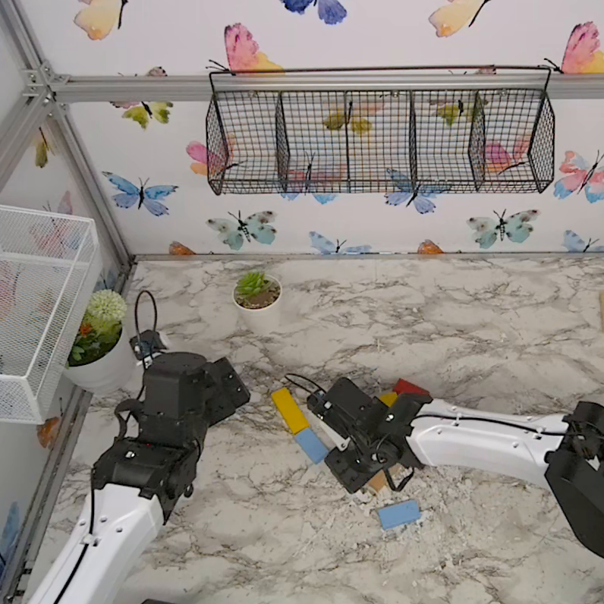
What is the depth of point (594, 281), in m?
1.200
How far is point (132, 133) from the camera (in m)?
1.032
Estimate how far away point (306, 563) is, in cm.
84.1
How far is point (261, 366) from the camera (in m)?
1.058
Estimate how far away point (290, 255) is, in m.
1.267
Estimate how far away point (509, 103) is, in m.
0.956
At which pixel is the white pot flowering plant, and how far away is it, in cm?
(101, 353), 95.9 cm
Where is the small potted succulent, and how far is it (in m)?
(256, 295), 1.056 m
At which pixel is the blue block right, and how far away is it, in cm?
(404, 512), 88.0 cm
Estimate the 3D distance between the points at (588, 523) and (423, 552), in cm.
39.4
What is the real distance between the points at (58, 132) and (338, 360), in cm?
63.7
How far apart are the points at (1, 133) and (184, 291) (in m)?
0.428
